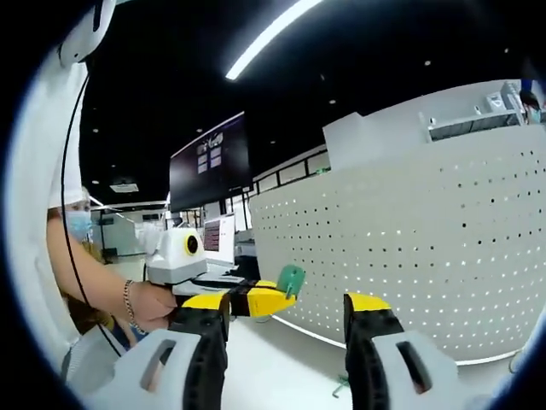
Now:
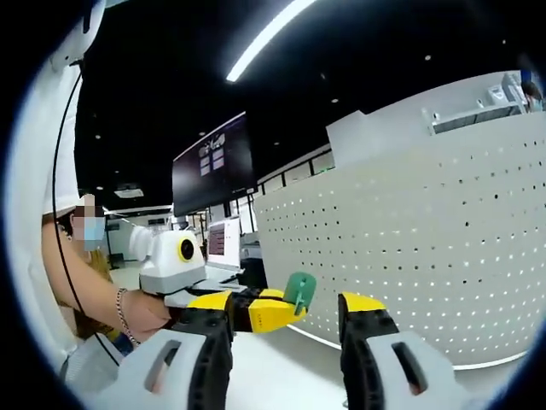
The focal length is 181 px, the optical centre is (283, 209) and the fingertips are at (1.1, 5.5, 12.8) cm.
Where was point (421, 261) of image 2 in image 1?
[419, 260]
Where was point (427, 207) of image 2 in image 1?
[425, 210]
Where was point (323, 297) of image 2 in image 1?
[314, 292]
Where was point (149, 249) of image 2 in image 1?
[158, 244]
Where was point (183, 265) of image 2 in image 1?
[189, 258]
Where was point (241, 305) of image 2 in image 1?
[240, 292]
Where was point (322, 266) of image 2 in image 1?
[313, 262]
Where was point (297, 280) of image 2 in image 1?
[288, 272]
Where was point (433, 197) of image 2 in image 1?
[430, 201]
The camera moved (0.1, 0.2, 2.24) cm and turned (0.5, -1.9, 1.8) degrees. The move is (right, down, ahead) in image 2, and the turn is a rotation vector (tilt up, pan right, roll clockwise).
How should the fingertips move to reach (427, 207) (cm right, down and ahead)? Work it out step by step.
Match in image 1: (425, 210)
Lens distortion: too large to triangulate
Estimated depth: about 17.8 cm
Right of the camera: about 18.5 cm
Down from the camera: about -0.3 cm
Offset = (right, down, depth) - fingertips = (18.5, -0.3, 17.8) - (1.1, 5.5, 12.8) = (17.4, -5.8, 5.0) cm
Between the fingers? no
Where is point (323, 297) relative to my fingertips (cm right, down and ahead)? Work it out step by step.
Match in image 1: (314, 292)
Lens distortion: small
With the camera's turn undone = (314, 292) rotated by (-0.5, 1.9, -1.8) degrees = (323, 293)
Disparity in y = 293 - 297 = -4 px, too small to triangulate
Estimated depth: about 33.0 cm
Right of the camera: about 8.1 cm
Down from the camera: about 17.8 cm
Offset = (right, down, depth) - fingertips = (8.1, 17.8, 33.0) - (1.1, 5.5, 12.8) = (7.0, 12.3, 20.2) cm
Between the fingers? no
